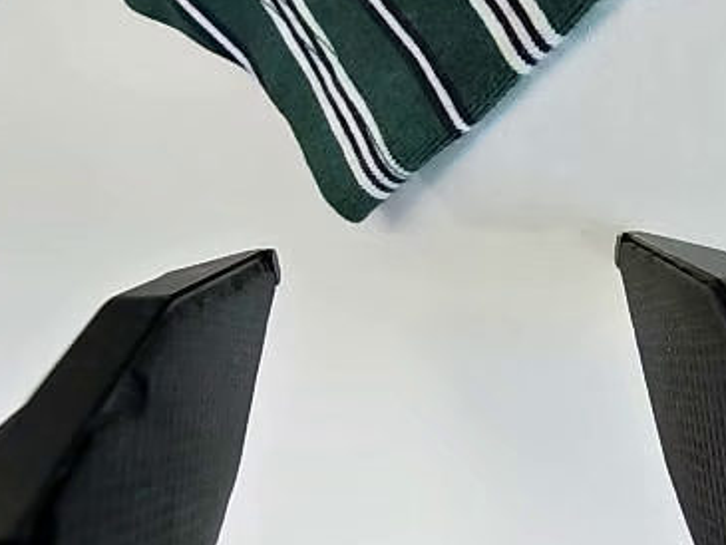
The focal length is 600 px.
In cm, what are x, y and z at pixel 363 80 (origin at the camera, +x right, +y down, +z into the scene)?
(0.0, -4.2, 13.0)

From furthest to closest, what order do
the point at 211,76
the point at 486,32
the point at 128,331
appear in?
1. the point at 211,76
2. the point at 486,32
3. the point at 128,331

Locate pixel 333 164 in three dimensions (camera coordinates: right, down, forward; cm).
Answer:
(-0.7, -2.6, 14.2)

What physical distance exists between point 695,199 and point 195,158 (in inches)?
5.56

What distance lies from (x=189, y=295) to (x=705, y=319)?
0.062 meters

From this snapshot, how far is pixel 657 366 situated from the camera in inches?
3.43

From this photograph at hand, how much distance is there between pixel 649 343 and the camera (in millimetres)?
89

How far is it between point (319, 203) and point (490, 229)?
0.049 m

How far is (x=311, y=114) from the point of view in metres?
0.143

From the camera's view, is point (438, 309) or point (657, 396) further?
point (438, 309)

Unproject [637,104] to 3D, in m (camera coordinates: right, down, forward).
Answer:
(0.046, -0.028, 0.097)

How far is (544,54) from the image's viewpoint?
105mm

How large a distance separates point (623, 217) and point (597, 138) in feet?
0.050

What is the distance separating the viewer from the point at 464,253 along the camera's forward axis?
4.98 inches

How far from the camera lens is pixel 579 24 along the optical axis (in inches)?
3.96

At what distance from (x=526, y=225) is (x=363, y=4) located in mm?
59

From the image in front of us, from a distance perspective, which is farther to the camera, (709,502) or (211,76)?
(211,76)

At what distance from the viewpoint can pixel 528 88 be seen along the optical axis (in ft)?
0.361

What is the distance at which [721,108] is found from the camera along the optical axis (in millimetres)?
91

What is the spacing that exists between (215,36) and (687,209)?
0.124 metres

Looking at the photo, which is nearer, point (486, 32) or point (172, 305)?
point (172, 305)

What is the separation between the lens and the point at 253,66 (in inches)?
6.01

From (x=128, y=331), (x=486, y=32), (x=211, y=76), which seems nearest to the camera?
(x=128, y=331)
